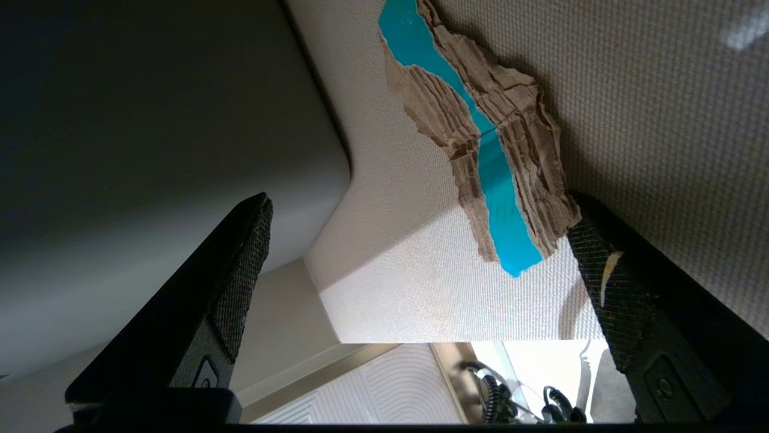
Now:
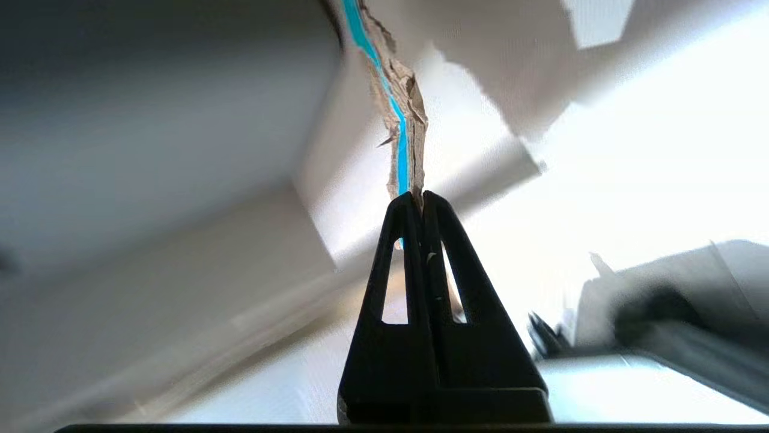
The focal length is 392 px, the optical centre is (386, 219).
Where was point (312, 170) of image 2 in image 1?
[314, 256]
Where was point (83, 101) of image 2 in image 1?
[40, 275]
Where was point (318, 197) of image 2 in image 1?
[321, 282]
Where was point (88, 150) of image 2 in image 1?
[50, 311]
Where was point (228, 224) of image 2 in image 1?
hidden
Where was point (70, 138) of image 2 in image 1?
[26, 310]
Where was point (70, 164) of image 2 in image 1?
[32, 324]
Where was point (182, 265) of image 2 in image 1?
hidden
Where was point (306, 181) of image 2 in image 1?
[309, 263]
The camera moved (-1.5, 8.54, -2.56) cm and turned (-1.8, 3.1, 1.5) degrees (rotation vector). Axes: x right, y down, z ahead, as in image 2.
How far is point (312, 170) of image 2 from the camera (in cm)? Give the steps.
In image 1: (314, 256)
Lens distortion: small
With the camera's turn undone = (314, 256) rotated by (1.8, -3.1, -1.5) degrees = (293, 246)
Parallax in y = 246 - 170 = 76 px
Pixels from centre = 246 - 219 = 27 px
Depth = (focal length × move down - pixels from centre × move ahead) / parallax = (392 × 8.54 - 27 × (-2.56)) / 76 = (3347.68 - (-69.12)) / 76 = 3416.8 / 76 = 45.0 cm
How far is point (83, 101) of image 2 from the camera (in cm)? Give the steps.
In image 1: (40, 275)
Lens distortion: small
With the camera's turn undone = (40, 275) rotated by (1.8, -3.1, -1.5) degrees = (4, 275)
Parallax in y = 275 - 101 = 174 px
Pixels from centre = 275 - 219 = 56 px
Depth = (focal length × move down - pixels from centre × move ahead) / parallax = (392 × 8.54 - 56 × (-2.56)) / 174 = (3347.68 - (-143.36)) / 174 = 3491.04 / 174 = 20.1 cm
